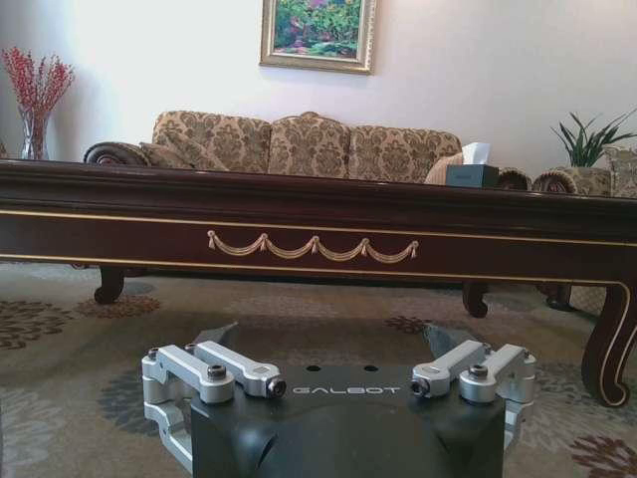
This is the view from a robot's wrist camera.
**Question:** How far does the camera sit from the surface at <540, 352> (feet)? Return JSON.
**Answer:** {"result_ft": 4.2}

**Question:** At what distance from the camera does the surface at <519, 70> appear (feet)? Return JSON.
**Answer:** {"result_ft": 9.5}

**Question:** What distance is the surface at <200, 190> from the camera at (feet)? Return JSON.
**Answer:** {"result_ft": 2.6}

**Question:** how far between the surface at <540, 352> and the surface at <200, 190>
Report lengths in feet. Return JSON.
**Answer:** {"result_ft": 3.9}

